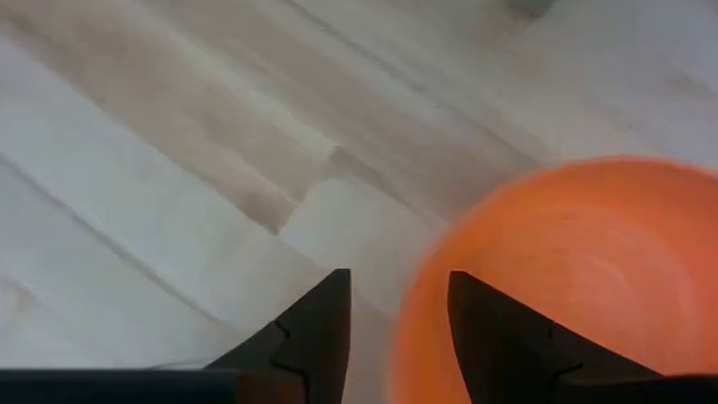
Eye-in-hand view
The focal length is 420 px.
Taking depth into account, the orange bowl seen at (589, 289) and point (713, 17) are 98 mm apart.
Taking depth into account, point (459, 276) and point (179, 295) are 126 mm apart.
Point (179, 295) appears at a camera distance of 173 mm.
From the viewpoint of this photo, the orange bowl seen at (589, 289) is 137 mm away.
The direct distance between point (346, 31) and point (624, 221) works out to 118 mm.
